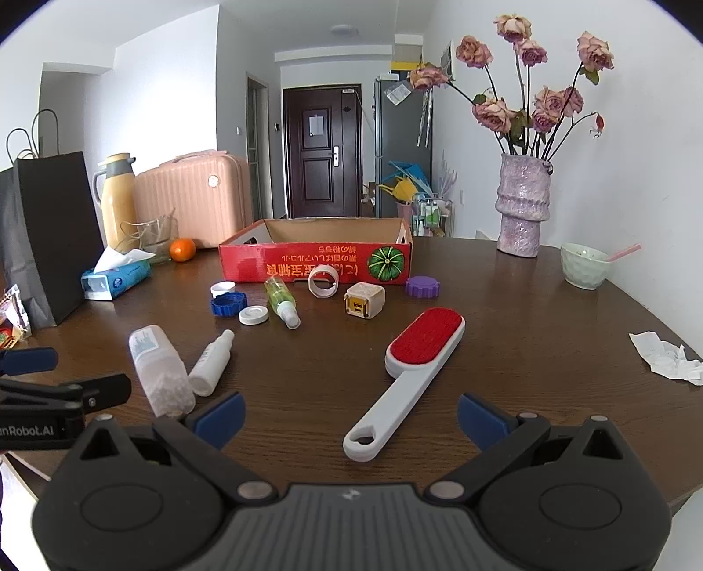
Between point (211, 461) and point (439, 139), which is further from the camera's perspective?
point (439, 139)

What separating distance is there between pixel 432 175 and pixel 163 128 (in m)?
2.690

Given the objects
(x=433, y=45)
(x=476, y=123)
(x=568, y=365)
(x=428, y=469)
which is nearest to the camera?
(x=428, y=469)

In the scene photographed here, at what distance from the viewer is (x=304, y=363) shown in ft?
1.136

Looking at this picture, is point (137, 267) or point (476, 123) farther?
point (476, 123)

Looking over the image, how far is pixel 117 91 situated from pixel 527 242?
392.9 centimetres

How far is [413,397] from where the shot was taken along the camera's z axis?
0.863 ft

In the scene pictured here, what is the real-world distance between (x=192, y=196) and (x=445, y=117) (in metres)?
2.302

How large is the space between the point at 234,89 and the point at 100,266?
318.9 cm

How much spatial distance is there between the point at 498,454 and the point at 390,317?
1.217 ft

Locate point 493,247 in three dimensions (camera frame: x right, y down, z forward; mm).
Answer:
(357, -180, 764)

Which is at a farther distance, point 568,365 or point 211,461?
point 568,365

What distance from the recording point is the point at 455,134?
1.943m

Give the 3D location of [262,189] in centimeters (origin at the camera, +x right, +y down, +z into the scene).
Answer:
(-117.3, -167.5, 395.2)

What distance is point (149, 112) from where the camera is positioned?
2281mm

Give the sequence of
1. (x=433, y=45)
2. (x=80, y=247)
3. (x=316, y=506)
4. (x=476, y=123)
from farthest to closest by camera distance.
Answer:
1. (x=433, y=45)
2. (x=476, y=123)
3. (x=80, y=247)
4. (x=316, y=506)

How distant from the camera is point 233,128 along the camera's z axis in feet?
9.196

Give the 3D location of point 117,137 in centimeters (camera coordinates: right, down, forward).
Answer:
(-247.5, -190.3, 237.9)

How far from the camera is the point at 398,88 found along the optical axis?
8.440 feet

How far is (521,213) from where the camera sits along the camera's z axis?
0.642 m

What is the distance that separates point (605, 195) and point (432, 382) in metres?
0.674

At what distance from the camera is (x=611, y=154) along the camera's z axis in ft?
1.634

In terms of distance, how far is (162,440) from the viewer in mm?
70
